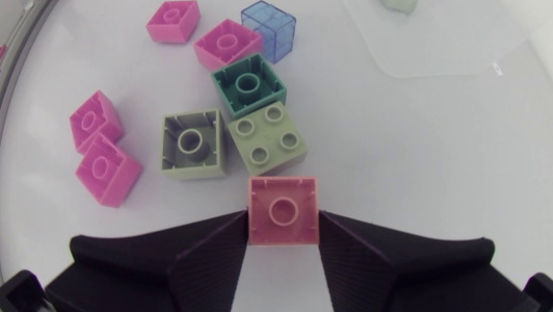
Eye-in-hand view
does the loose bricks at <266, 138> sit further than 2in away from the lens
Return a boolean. true
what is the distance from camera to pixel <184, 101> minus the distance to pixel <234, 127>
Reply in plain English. Roughly 1.0in.
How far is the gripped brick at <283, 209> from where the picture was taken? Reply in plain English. It's 5.3in away.
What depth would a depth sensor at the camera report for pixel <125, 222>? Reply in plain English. Estimated at 4.7in.
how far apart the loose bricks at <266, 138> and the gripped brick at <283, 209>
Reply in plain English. approx 1.7in
